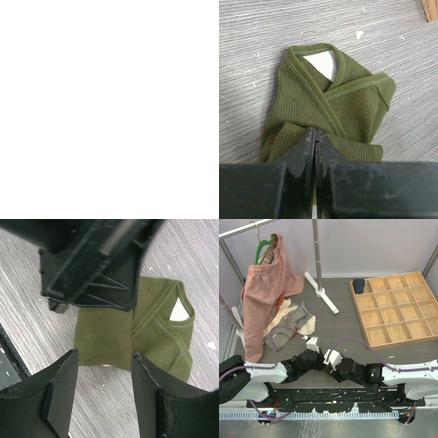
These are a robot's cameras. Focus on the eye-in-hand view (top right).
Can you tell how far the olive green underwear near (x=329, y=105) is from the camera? About 16 centimetres
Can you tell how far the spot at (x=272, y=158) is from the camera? About 14 centimetres
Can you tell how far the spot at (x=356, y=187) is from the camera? About 3 centimetres
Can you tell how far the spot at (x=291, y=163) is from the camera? About 8 centimetres
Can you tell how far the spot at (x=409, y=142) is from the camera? About 24 centimetres
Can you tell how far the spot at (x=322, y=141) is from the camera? About 11 centimetres
